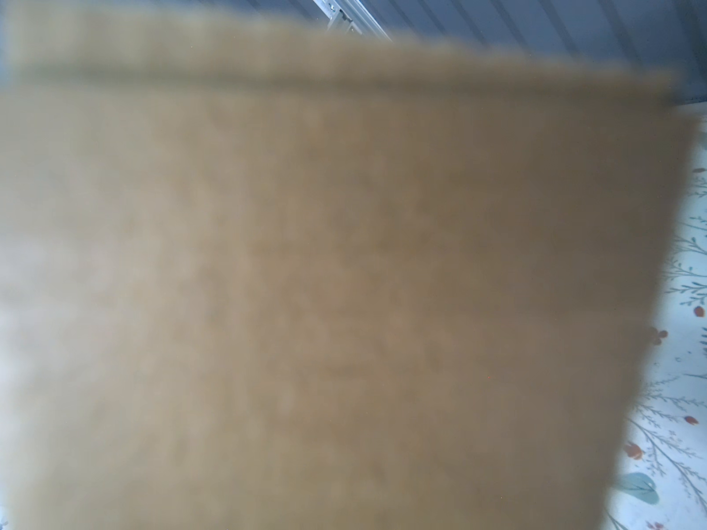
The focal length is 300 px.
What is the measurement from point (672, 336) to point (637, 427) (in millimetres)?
84

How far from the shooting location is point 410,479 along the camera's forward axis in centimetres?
6.2

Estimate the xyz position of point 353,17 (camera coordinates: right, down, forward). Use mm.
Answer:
(-3, -478, 604)

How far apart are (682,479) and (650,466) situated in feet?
0.056

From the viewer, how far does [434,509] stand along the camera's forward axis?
63 mm

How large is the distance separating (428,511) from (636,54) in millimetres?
555

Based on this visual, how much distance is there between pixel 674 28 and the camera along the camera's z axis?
1.159 feet

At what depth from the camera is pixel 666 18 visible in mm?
348

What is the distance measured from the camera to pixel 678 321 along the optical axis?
11.85 inches

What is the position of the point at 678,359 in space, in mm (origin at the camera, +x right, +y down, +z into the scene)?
(283, 77, 289)

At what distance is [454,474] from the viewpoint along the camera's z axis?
63mm

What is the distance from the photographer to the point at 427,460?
63 mm

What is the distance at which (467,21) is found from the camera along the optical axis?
19.34 inches

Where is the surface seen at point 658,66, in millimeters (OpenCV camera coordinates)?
(373, -230, 395)

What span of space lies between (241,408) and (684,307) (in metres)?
0.407

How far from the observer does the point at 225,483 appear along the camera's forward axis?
58 mm
